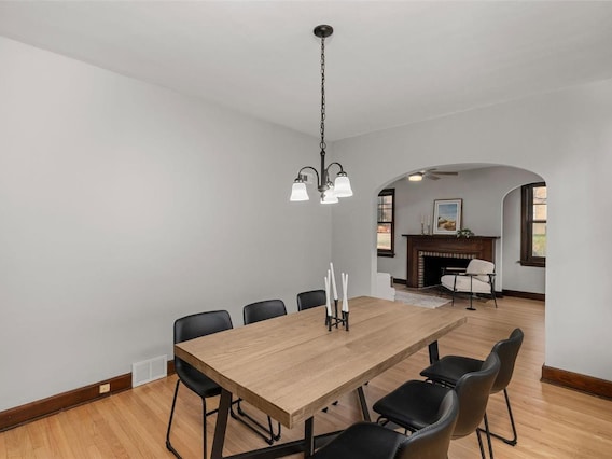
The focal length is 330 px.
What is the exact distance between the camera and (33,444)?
2160 mm

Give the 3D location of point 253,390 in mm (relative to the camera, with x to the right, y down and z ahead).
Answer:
(-222, 682, 1377)

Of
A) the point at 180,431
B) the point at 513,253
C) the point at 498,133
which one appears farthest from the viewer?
the point at 513,253

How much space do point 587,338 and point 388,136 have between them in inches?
119

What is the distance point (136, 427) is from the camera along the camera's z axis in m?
2.37

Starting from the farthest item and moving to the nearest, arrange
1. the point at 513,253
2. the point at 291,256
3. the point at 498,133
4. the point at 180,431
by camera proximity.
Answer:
1. the point at 513,253
2. the point at 291,256
3. the point at 498,133
4. the point at 180,431

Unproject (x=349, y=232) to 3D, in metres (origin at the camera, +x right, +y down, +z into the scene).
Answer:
(0.64, 0.04, 4.84)

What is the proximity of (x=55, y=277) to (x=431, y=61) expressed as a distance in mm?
3435

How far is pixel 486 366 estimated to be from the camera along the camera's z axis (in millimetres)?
1727

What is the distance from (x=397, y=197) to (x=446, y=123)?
450 cm

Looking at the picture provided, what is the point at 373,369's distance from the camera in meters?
1.62

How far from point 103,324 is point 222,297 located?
1183mm

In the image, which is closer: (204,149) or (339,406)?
(339,406)

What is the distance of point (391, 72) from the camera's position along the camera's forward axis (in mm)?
2797

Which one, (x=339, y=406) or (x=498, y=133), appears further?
(x=498, y=133)

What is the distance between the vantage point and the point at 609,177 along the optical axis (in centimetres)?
293

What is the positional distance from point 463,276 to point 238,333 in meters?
5.37

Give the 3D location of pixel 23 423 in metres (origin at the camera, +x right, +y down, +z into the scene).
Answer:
(-2.08, 1.43, 2.37)

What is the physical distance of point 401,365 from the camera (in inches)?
136

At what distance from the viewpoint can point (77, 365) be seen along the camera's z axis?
2651 mm

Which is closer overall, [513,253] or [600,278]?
[600,278]

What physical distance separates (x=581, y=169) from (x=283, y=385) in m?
3.33

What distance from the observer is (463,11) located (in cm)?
200
